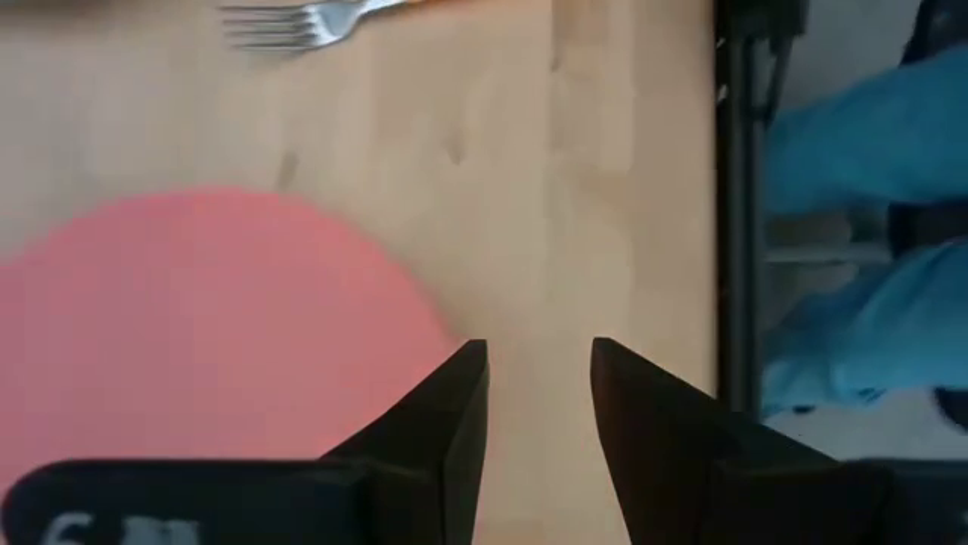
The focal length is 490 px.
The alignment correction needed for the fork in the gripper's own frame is 4.3 inches left and 3.6 inches up.
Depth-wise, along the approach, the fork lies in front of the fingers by 7.5 inches.
